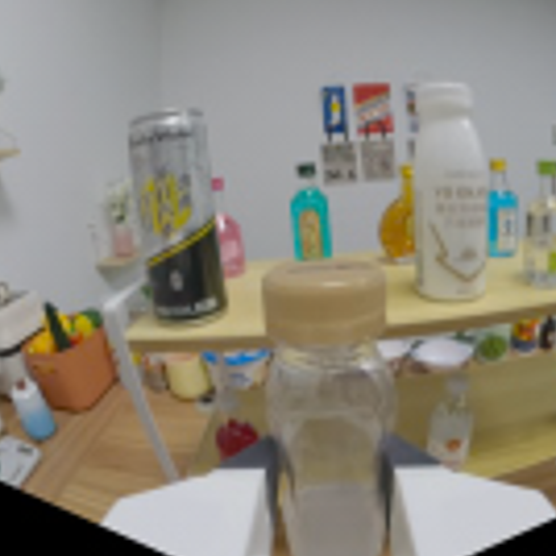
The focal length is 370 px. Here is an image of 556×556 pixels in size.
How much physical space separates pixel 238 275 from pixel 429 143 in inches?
8.55

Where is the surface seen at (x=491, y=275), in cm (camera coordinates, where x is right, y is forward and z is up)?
(17.5, 26.2, 0.0)

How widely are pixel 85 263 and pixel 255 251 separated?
106.0 cm

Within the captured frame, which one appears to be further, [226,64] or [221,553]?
[226,64]

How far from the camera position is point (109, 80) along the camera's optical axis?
1367 mm

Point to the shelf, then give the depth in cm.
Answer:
(541,304), 19.5 cm

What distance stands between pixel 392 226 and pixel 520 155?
2102mm

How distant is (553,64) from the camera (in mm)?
1530

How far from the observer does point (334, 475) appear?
0.096 meters

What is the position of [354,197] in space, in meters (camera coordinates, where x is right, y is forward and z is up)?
(0.427, 1.974, 0.456)

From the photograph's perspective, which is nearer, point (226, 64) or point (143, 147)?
point (143, 147)

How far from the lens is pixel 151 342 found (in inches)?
9.15

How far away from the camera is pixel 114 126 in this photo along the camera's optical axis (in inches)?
57.50

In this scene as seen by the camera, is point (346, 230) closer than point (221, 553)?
No

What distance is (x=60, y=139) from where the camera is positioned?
108.8cm

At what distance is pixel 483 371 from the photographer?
16.03 inches

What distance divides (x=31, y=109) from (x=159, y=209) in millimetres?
1149

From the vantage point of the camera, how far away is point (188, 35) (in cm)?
181.1
